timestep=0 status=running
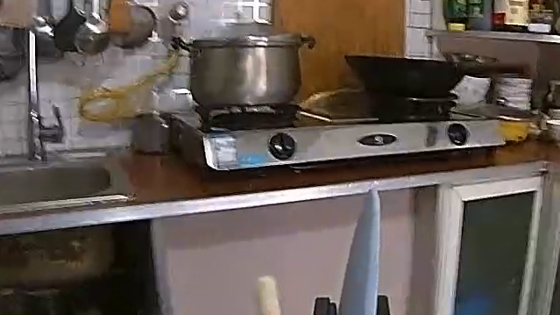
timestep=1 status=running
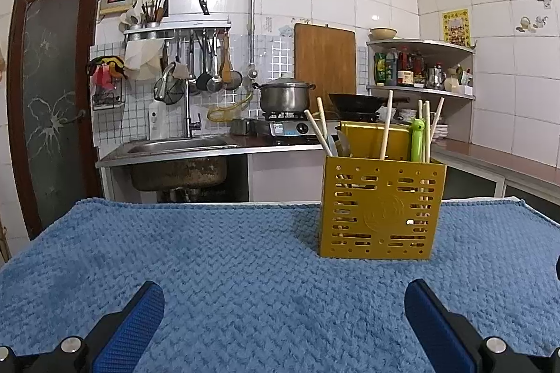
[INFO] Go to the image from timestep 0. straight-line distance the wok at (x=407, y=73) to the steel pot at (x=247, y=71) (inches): 15.4
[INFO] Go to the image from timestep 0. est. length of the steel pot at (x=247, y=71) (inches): 9.3
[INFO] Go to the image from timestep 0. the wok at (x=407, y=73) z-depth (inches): 49.5
